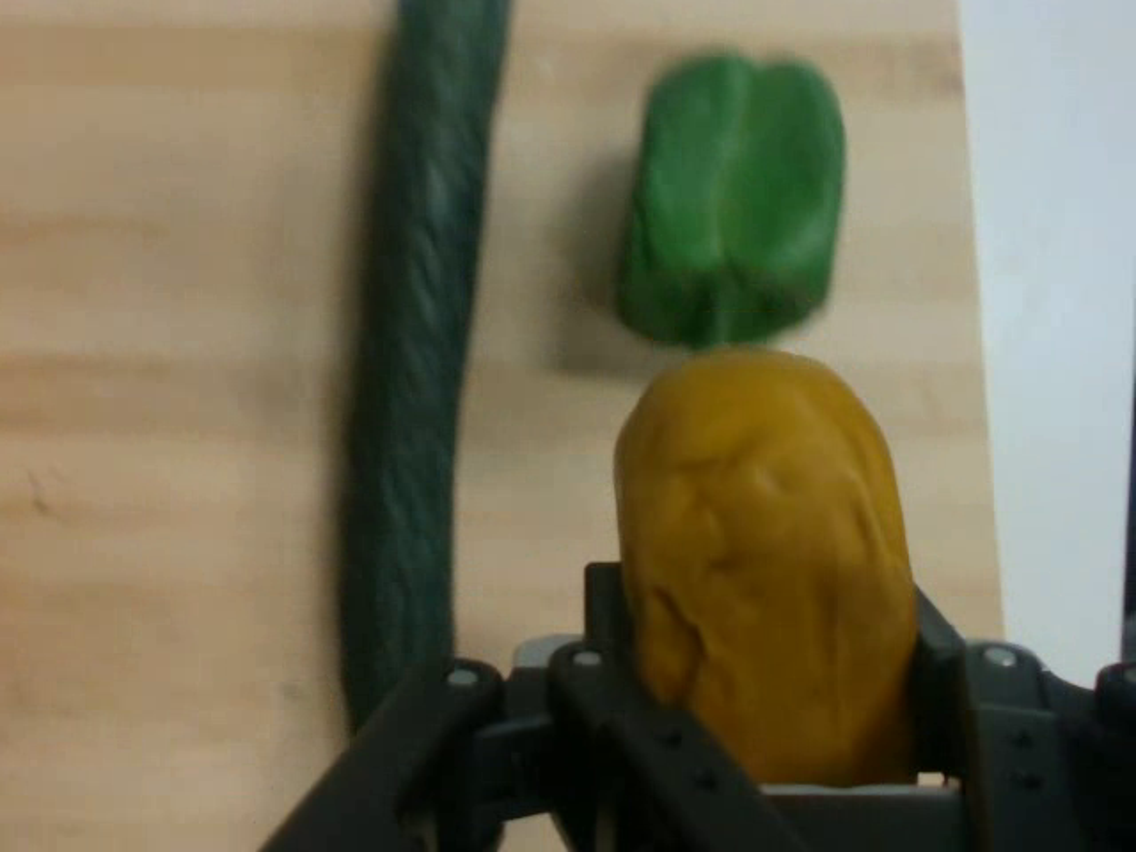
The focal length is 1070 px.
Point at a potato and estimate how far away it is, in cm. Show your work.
Position in the image: (769, 560)
Edges: (625, 585), (908, 556)
Apparent size = sqrt((908 - 625)^2 + (585 - 556)^2) = 284 px
Actual size: about 3.7 cm
Distance from the camera = focal length * actual size / apparent size = 1070 * 3.7 / 284 = 13.9 cm
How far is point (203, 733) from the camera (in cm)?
33.6
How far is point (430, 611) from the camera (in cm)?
32.3
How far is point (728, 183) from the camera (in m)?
0.307
